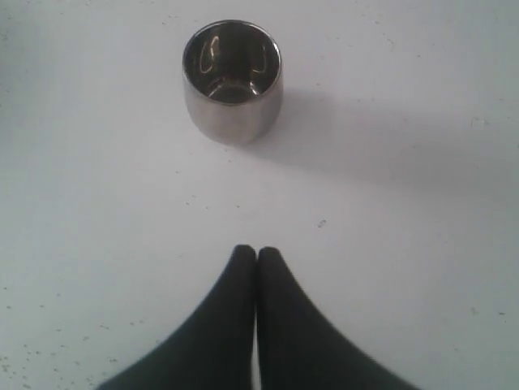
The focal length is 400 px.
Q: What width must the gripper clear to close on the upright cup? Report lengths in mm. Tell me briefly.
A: Width-wise, the upright cup comes in at 69 mm.
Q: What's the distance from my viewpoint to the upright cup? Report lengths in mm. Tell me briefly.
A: The upright cup has a depth from the camera of 345 mm.
